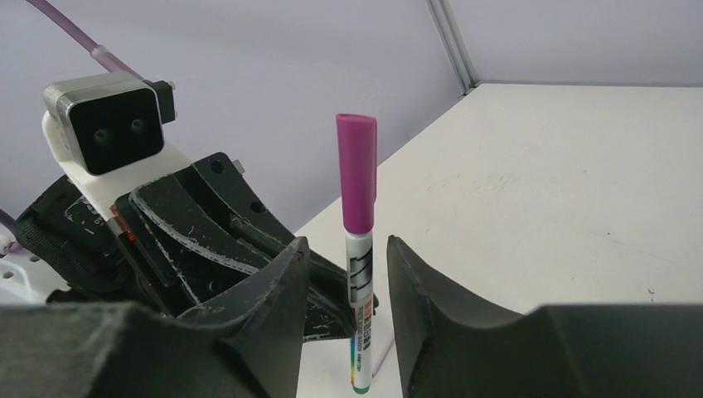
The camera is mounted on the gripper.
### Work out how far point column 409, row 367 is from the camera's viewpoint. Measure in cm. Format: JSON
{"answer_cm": 9.1}

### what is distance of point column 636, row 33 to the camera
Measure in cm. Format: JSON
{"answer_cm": 47.4}

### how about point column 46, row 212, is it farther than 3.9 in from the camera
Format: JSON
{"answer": true}

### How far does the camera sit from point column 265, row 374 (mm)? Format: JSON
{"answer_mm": 72}

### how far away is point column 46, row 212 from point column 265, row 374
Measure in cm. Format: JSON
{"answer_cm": 22.1}

